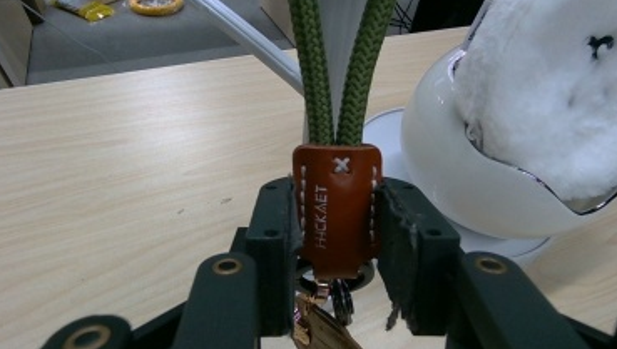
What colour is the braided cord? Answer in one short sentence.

The braided cord is green.

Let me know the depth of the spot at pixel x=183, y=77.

I'd estimate 14.6 inches.

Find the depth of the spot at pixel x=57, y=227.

9.3 inches.

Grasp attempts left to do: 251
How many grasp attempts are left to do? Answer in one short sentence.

There are 251 grasp attempts left to do.

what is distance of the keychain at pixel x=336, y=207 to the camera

3.7 inches, roughly.

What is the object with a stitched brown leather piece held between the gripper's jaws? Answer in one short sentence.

It is a keychain.

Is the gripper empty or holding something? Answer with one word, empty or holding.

Holding

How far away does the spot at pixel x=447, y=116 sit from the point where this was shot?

Maybe 7.8 inches.

